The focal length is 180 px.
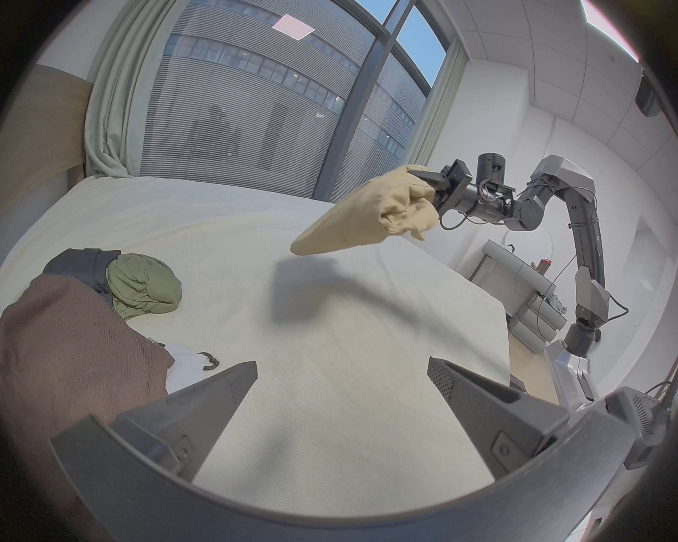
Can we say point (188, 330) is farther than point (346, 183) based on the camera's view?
No

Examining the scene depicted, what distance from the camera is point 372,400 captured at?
0.693 feet

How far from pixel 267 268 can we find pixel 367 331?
24.2 cm

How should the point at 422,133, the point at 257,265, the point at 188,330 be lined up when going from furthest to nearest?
the point at 422,133 > the point at 257,265 > the point at 188,330

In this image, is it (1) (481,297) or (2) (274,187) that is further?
(2) (274,187)

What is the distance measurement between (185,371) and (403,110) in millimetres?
2251

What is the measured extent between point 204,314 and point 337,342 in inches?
8.13

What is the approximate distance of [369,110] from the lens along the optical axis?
1.212 m

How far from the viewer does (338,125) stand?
1.222 metres

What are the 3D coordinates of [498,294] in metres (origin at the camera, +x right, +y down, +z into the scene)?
(2.097, 0.302, 1.918)

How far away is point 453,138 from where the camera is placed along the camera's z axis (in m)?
1.530

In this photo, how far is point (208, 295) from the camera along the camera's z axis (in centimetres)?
25.2

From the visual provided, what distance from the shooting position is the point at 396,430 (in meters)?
0.179

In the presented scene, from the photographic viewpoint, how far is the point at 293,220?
694mm

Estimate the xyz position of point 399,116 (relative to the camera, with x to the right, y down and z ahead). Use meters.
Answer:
(0.598, -1.522, 1.410)

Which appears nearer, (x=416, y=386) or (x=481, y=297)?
(x=416, y=386)

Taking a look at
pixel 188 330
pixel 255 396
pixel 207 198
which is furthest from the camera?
pixel 207 198

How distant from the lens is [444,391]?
7.5cm

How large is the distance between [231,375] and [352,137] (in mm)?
1608

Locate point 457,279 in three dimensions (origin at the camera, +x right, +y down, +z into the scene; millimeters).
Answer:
(657, 42, 907)

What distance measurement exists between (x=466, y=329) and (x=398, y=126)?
1.916m

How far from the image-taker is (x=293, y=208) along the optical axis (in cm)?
88.0

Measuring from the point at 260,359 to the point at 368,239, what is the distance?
20.0 cm
